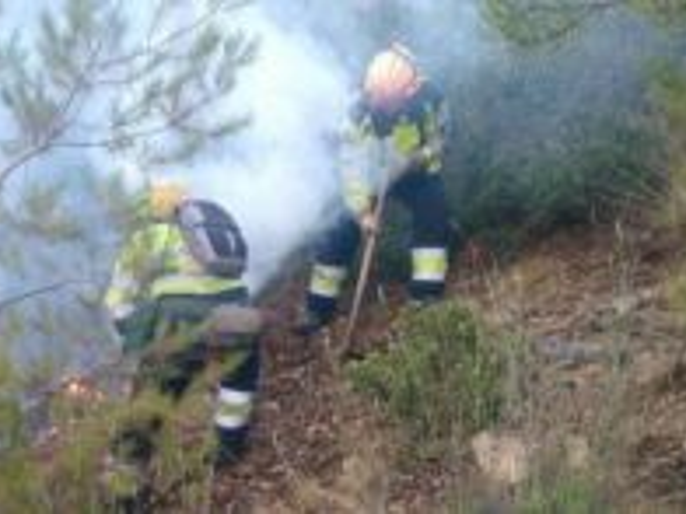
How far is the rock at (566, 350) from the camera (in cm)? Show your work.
Edge pixels: (534, 346), (604, 356)
Physical size ≈ 32.0 cm
Size in the image = √((604 − 534)² + (356 − 346)²) = 71 px
Focal length ≈ 1590 px
Depth = focal length × physical size ÷ size in the image = 1590 × 32.0 ÷ 71 = 716.6 cm
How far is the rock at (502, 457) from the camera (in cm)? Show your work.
Edge pixels: (473, 454), (527, 454)
Physical size ≈ 19.3 cm
Size in the image = 527 − 473 = 54 px
Depth = focal length × physical size ÷ size in the image = 1590 × 19.3 ÷ 54 = 568.3 cm
